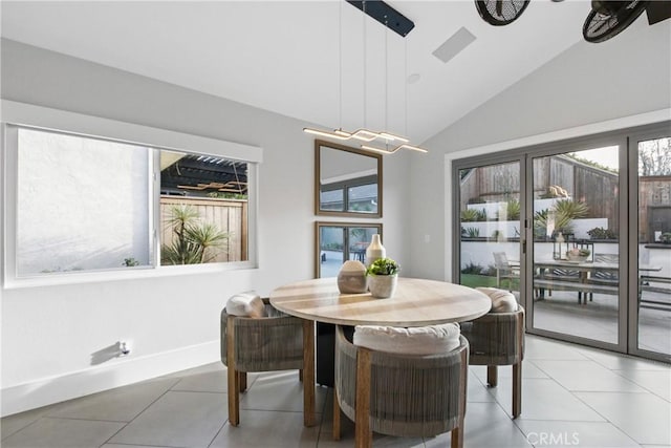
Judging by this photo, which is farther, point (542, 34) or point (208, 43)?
point (542, 34)

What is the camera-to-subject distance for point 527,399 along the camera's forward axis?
7.65 feet

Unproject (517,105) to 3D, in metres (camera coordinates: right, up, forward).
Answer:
(2.04, 1.33, 3.79)

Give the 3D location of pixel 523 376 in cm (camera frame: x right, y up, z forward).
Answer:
(151, -122, 271)

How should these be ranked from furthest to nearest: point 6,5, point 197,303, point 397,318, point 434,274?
point 434,274, point 197,303, point 6,5, point 397,318

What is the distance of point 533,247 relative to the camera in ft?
12.4

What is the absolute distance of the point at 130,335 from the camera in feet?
8.63

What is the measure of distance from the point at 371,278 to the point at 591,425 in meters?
1.56

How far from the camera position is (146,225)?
2.83 metres

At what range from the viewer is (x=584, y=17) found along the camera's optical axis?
3010 millimetres

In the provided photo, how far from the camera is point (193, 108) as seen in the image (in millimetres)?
2963

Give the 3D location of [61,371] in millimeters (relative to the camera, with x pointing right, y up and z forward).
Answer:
(-1892, -1020, 2334)

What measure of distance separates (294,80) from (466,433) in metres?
3.05

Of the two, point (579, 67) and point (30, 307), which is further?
point (579, 67)

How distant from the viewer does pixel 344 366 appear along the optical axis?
1.64 m

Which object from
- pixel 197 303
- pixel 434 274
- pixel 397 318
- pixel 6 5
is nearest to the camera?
pixel 397 318

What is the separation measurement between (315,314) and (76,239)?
6.60 ft

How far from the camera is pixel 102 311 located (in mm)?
2504

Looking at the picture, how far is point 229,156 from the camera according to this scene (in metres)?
3.15

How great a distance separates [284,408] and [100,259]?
180 cm

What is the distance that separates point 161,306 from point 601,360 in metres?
3.86

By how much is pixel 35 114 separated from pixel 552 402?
3.94 m
